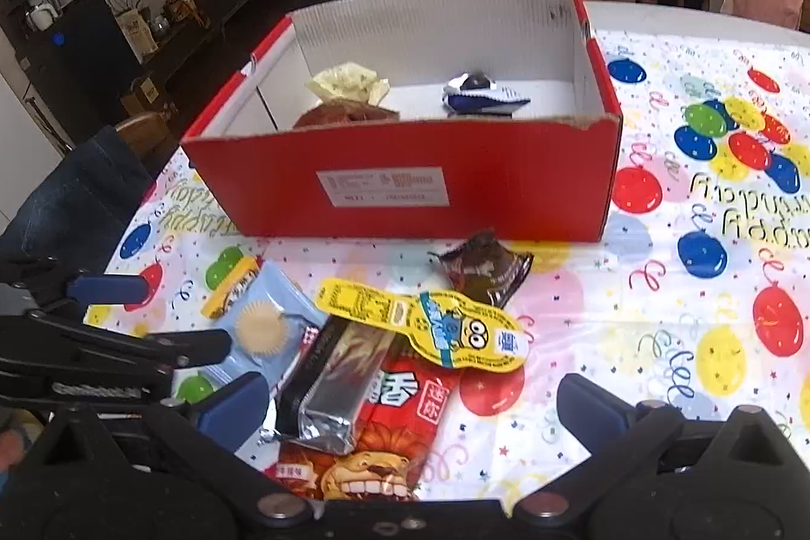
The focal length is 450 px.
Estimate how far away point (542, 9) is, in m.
0.340
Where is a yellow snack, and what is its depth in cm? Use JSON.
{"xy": [452, 331], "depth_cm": 24.5}
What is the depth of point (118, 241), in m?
0.546
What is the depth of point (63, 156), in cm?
152.3
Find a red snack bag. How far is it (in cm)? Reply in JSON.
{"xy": [399, 418], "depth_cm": 22.0}
